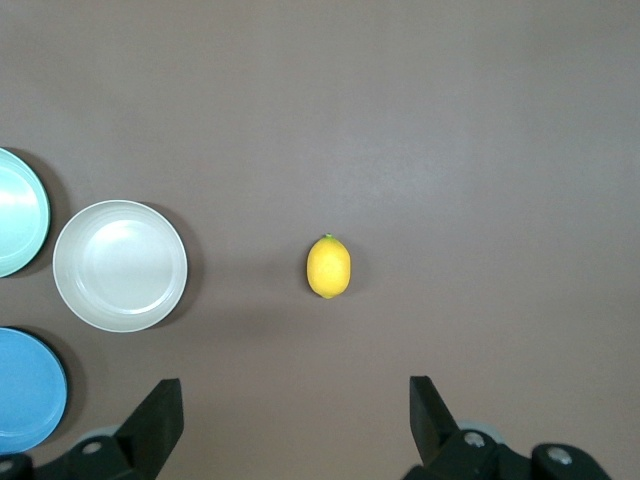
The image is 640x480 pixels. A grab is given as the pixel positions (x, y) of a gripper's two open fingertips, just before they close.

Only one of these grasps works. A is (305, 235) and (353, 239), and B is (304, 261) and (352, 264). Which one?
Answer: B

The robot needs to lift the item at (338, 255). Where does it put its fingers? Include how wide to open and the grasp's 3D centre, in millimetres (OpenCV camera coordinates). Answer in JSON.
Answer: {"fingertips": [[300, 266], [355, 266]], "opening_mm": 80, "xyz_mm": [9, 36, 567]}

